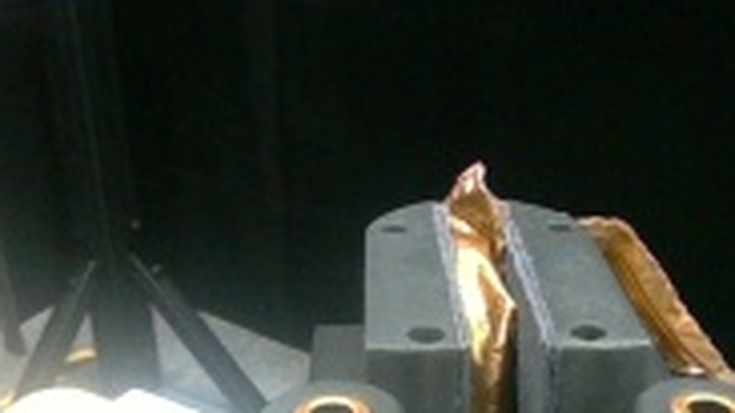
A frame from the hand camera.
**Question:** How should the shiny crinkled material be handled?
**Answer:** Grip it gently, since it looks thin and could tear or crumple further.

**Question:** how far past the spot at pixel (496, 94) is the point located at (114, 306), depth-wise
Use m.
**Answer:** 0.52 metres

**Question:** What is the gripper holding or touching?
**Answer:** A crinkled, shiny copper-gold wrapper or foil-like piece

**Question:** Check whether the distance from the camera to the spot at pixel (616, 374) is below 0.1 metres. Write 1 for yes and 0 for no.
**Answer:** 1

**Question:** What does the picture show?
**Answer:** A grey two-jawed gripper with a crinkled, shiny copper-gold piece between its jaws is seen against a dark background, with dark angled legs and a pale surface at the lower left.

